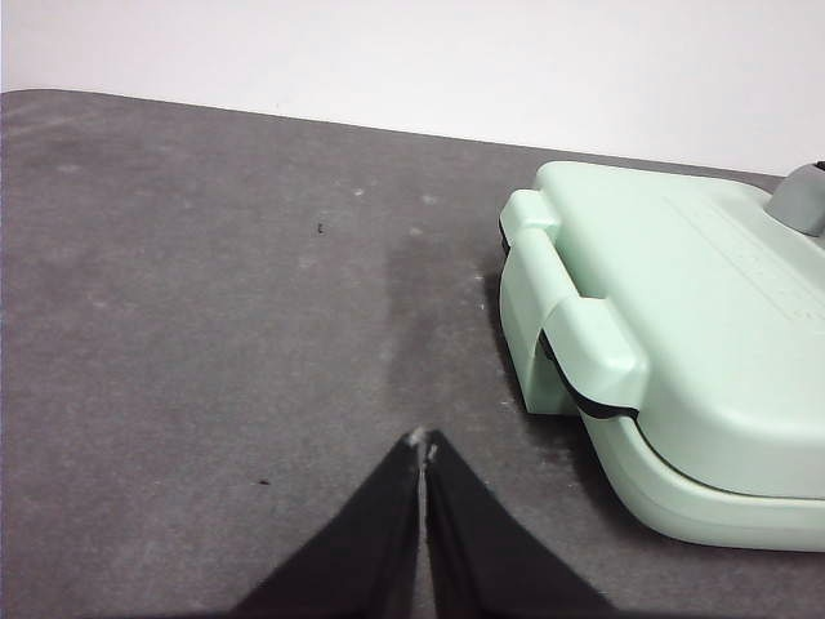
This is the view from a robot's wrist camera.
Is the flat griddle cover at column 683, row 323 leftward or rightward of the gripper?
right
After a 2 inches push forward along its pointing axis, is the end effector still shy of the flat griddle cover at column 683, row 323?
yes
